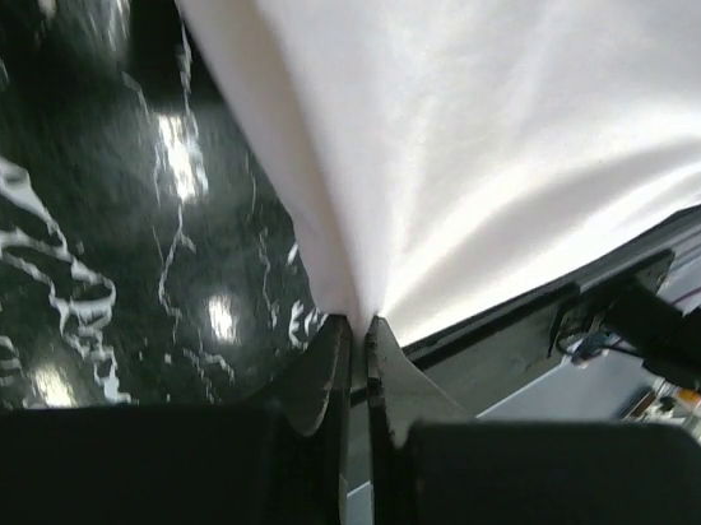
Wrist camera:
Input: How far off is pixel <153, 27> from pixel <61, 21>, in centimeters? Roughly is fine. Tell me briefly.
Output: As the crow flies, pixel <61, 21> to pixel <153, 27> is 3 centimeters.
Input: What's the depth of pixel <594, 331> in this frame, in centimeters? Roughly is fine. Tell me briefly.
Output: The range from the camera to pixel <594, 331> is 57 centimeters.
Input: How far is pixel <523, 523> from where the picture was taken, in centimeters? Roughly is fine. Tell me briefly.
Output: The camera sees pixel <523, 523> at a depth of 3 centimeters.
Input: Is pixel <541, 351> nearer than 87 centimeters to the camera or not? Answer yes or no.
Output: Yes.
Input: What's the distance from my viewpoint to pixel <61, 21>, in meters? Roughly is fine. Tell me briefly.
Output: The range from the camera to pixel <61, 21> is 0.17 meters.
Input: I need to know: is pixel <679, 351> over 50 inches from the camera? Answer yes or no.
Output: No.
